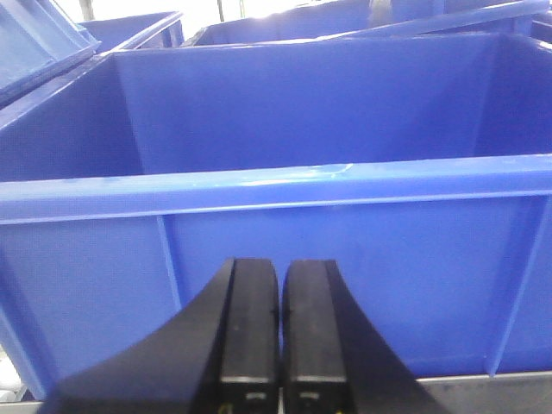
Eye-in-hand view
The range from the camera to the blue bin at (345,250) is 23.1 centimeters.
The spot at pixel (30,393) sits 29.5 centimeters from the camera.
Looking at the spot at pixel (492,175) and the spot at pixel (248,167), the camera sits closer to the spot at pixel (492,175).
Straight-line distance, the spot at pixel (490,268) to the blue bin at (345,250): 8.5 centimeters.
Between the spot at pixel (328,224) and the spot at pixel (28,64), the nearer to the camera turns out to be the spot at pixel (328,224).
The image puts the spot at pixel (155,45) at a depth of 77.7 centimeters.
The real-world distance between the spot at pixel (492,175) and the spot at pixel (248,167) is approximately 37.6 centimeters.
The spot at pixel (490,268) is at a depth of 24.2 centimeters.
